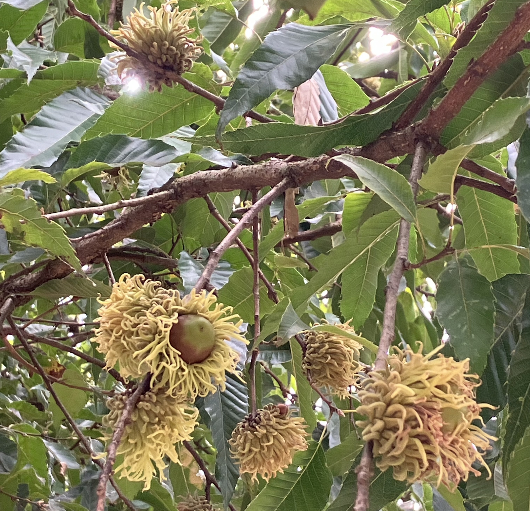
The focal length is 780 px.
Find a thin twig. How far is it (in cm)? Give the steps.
Position in the image: (256, 309)
Edge pixels: (253, 414), (256, 190)
Apparent span = √((256 − 253)² + (414 − 190)²) = 224 px
Actual span ≈ 9.6 cm
Distance = focal length × actual span / apparent span = 780 × 9.6 / 224 = 33.4 cm
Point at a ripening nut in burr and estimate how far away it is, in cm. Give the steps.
Position in the image: (168, 336)
Edge pixels: (100, 309), (236, 364)
Apparent span = √((236 − 100)² + (364 − 309)²) = 147 px
Actual span ≈ 5.7 cm
Distance = focal length × actual span / apparent span = 780 × 5.7 / 147 = 30.2 cm
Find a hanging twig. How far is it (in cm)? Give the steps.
Position in the image: (239, 230)
Edge pixels: (195, 287), (286, 177)
Apparent span = √((286 − 195)² + (287 − 177)²) = 143 px
Actual span ≈ 5.5 cm
Distance = focal length × actual span / apparent span = 780 × 5.5 / 143 = 30.0 cm
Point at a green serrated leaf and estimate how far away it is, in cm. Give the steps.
Position in the image: (312, 133)
Edge pixels: (193, 143), (414, 97)
Apparent span = √((414 − 193)² + (143 − 97)²) = 226 px
Actual span ≈ 10.3 cm
Distance = focal length × actual span / apparent span = 780 × 10.3 / 226 = 35.5 cm
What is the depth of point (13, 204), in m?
0.34
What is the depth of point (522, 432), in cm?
32.0
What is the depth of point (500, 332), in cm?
35.8
